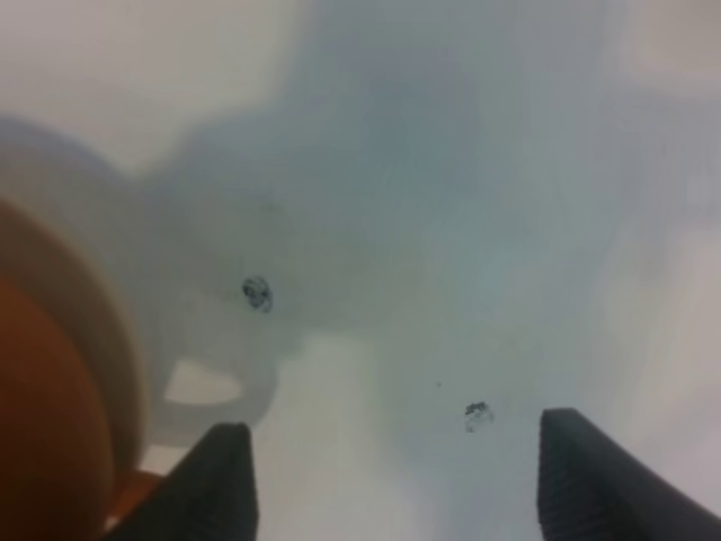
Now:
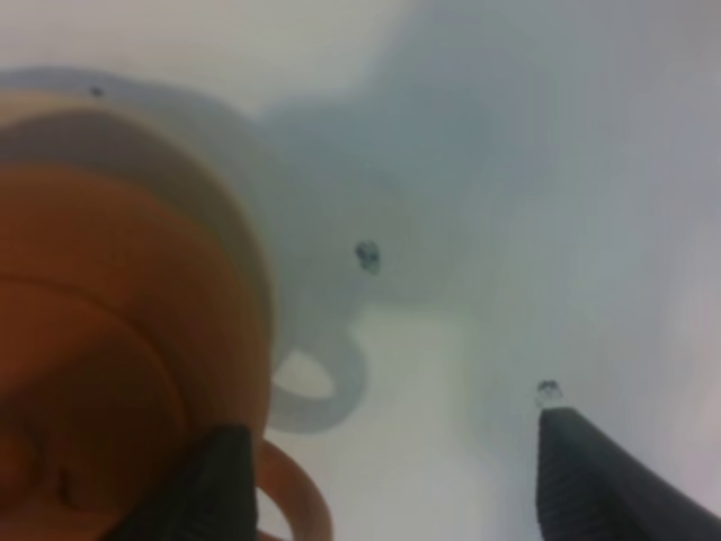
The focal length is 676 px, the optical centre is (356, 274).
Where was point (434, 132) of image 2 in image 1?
[315, 147]
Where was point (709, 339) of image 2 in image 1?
[644, 336]
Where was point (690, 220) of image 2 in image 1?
[610, 212]
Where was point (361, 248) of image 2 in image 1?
[247, 285]
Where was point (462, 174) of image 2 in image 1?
[353, 190]
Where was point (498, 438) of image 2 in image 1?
[428, 472]
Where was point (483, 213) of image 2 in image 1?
[383, 231]
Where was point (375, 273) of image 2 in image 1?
[266, 310]
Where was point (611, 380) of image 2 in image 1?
[544, 392]
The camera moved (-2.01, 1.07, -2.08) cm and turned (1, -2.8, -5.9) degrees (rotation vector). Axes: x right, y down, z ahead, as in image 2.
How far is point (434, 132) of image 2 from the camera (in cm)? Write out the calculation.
In image 1: (315, 147)
Lens distortion: small
Corrected for the turn = (315, 147) rotated by (-1, 2.8, 5.9) degrees = (361, 157)
Disparity in x = 361 − 434 = -73 px
Pixels from centre = 361 − 356 = 5 px
Depth = (focal length × move right − pixels from centre × move ahead) ÷ disparity = (676 × (-2.01) − 5 × (-2.08)) ÷ (-73) = (-1358.76 − (-10.4)) ÷ (-73) = -1348.36 ÷ (-73) = 18.5 cm
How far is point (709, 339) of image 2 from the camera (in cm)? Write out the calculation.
In image 1: (644, 336)
Lens distortion: small
Corrected for the turn = (644, 336) rotated by (-1, 2.8, 5.9) degrees = (676, 381)
Disparity in y = 381 − 339 = 42 px
Pixels from centre = 381 − 274 = 107 px
Depth = (focal length × move down − pixels from centre × move ahead) ÷ disparity = (676 × 1.07 − 107 × (-2.08)) ÷ 42 = (723.32 − (-222.56)) ÷ 42 = 945.88 ÷ 42 = 22.5 cm
